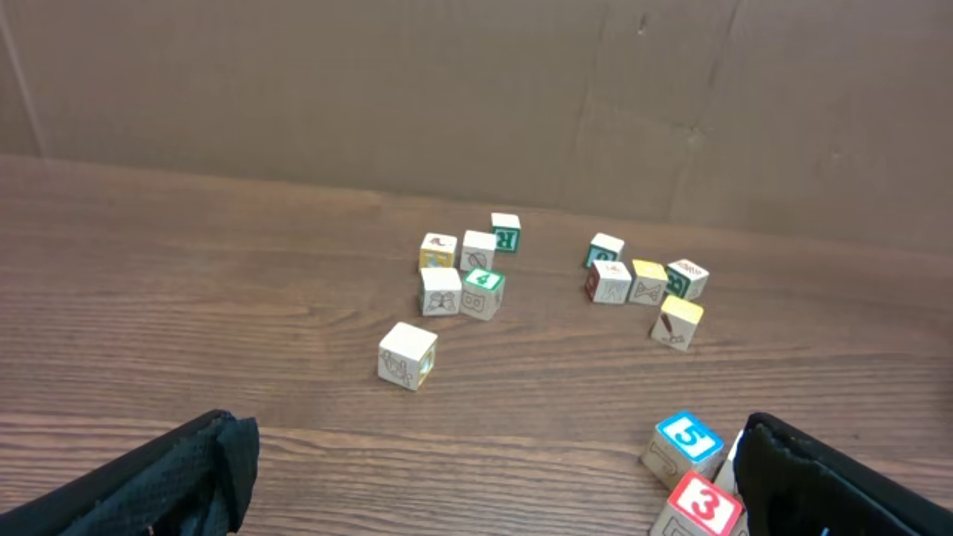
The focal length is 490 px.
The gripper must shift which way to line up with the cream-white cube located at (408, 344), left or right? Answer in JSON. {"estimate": "left"}
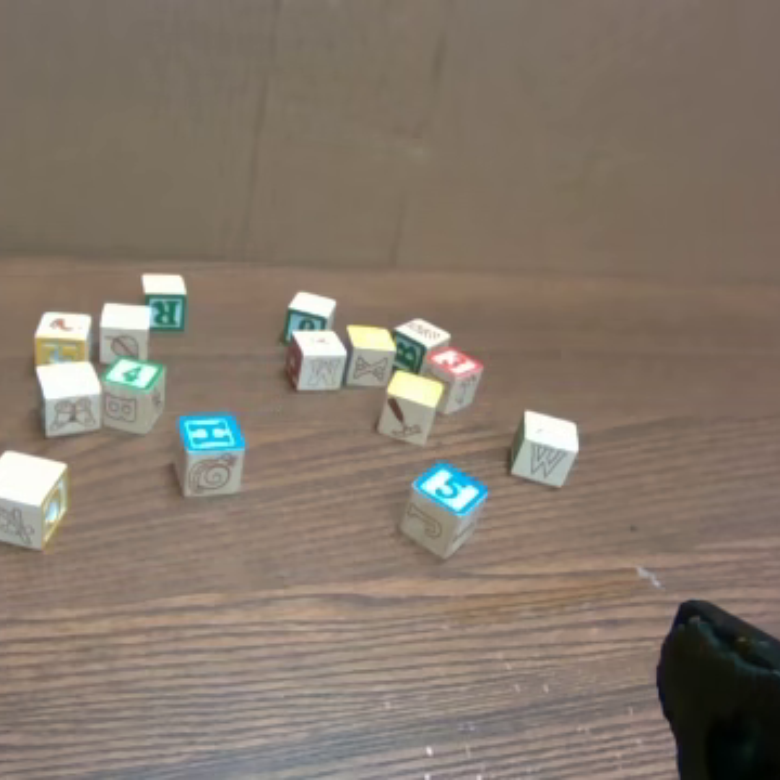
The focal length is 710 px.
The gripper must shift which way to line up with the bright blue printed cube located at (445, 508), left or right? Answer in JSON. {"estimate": "right"}
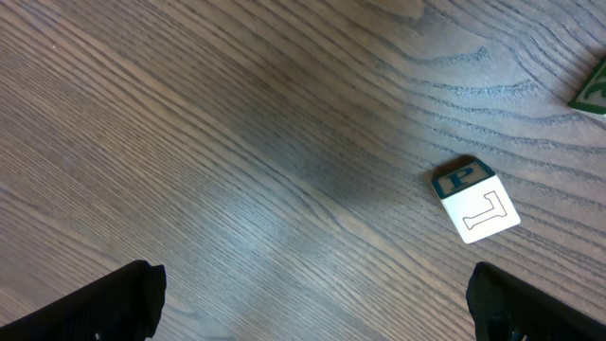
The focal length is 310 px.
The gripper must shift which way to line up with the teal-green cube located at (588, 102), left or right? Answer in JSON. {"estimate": "right"}
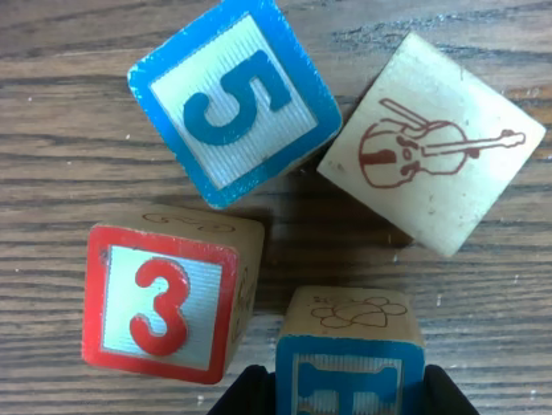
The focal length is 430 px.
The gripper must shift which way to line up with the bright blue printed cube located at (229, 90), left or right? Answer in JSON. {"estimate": "left"}
